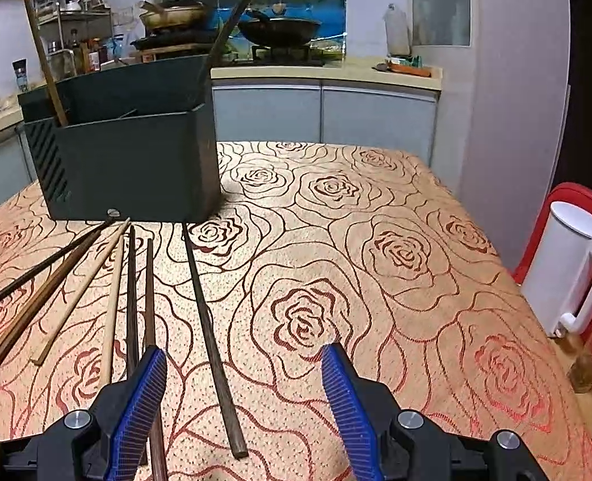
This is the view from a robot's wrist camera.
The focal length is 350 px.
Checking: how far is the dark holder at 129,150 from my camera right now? 30.1 cm
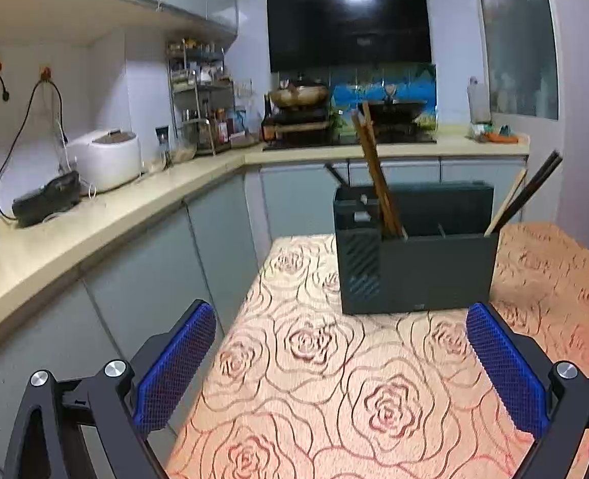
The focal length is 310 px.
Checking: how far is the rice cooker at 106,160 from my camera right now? 90.9 cm
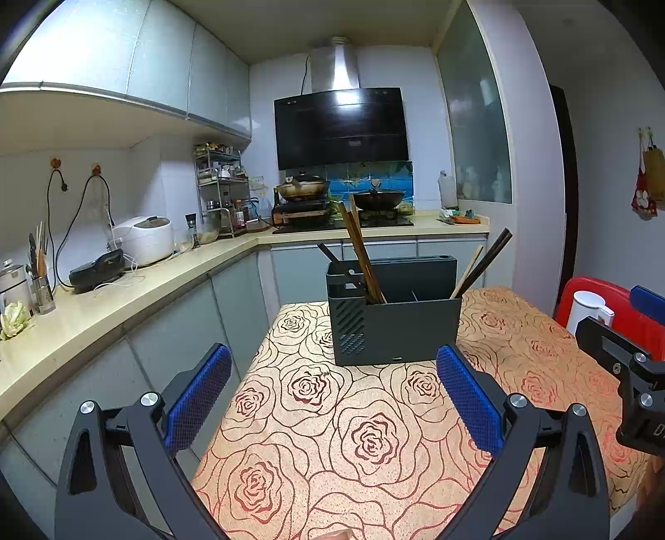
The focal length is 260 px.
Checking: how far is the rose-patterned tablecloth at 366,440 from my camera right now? 26.2 cm
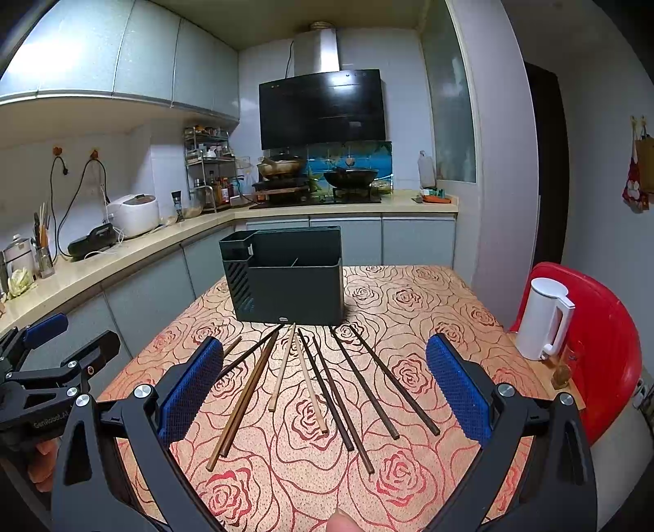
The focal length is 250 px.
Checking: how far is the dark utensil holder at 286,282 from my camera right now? 42.3 cm
